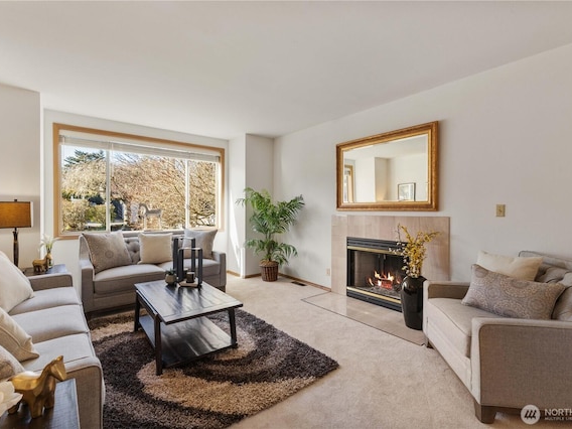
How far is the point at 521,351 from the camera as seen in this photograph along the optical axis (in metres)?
1.57

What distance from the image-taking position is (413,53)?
2.40 m

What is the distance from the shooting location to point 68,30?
7.00 ft

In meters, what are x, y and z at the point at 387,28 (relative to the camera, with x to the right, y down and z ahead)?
(0.75, -1.36, 2.07)

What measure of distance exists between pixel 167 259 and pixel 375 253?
9.29ft

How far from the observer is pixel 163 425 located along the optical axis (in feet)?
5.25

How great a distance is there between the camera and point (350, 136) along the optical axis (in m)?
3.99

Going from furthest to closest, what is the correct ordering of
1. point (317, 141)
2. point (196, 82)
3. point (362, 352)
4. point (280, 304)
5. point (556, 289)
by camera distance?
point (317, 141), point (280, 304), point (196, 82), point (362, 352), point (556, 289)

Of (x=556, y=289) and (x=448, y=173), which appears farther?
(x=448, y=173)

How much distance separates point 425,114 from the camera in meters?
3.18

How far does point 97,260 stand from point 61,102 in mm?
2027

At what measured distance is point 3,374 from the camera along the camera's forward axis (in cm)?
110

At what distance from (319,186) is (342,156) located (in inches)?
24.4

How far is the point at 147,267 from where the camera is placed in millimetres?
3620

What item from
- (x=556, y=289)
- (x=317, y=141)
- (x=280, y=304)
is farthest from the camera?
(x=317, y=141)

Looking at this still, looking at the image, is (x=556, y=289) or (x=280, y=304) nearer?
(x=556, y=289)

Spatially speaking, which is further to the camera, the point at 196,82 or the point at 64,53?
the point at 196,82

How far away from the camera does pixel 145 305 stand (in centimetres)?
244

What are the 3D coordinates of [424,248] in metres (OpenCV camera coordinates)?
(1.48, 0.36, 3.00)

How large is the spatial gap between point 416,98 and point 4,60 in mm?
4096

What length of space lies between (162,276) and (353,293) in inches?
98.8

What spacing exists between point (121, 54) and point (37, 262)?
225cm

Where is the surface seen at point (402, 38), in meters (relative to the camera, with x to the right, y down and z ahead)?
(0.91, -1.36, 2.18)
